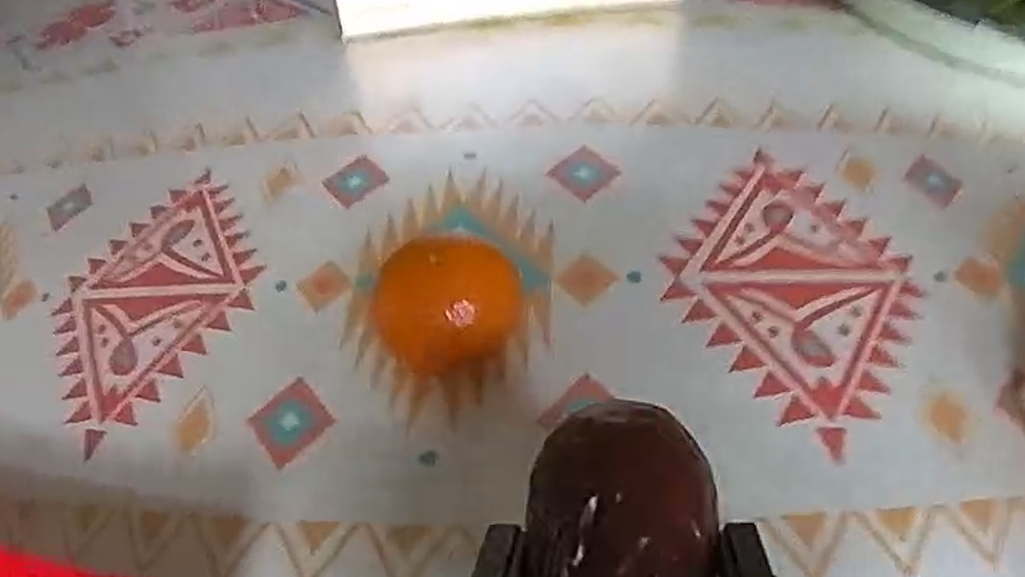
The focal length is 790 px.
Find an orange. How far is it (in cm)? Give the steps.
Location: (446, 298)
Endpoints: (373, 324), (519, 276)
Size in pixels = √((519 − 373)² + (324 − 276)²) = 154 px
Real size ≈ 3.4 cm
Depth = focal length × real size / size in pixels = 790 × 3.4 / 154 = 17.4 cm
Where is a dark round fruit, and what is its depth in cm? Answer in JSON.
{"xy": [623, 499], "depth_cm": 10.1}
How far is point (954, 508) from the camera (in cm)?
16.0
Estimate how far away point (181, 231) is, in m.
0.211
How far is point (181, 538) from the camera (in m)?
0.149
